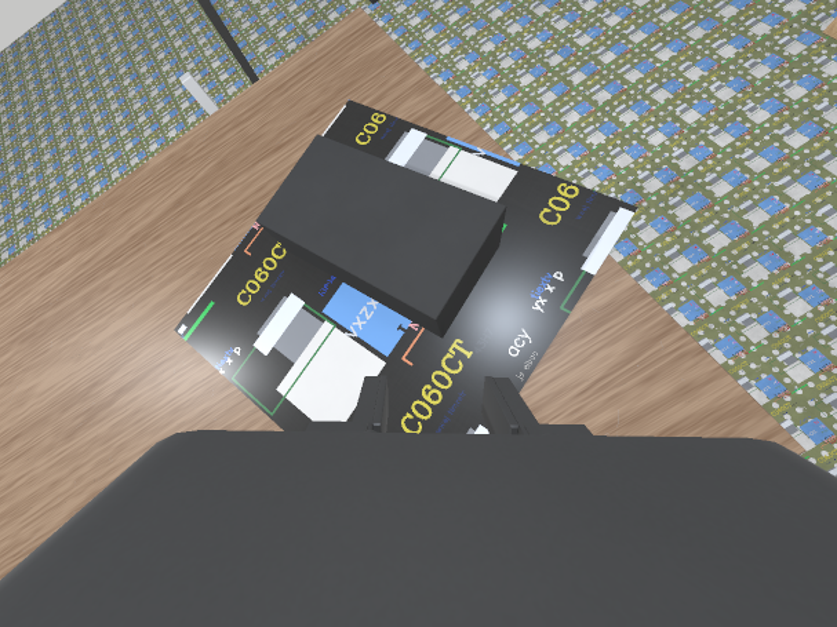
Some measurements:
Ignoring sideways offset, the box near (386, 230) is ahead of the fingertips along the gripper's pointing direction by 23.8 cm.
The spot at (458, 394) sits 24.0 cm from the gripper's fingertips.
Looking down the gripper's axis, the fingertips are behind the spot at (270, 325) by 29.0 cm.
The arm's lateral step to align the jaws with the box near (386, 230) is 3.1 cm left.
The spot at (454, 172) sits 38.2 cm from the gripper's fingertips.
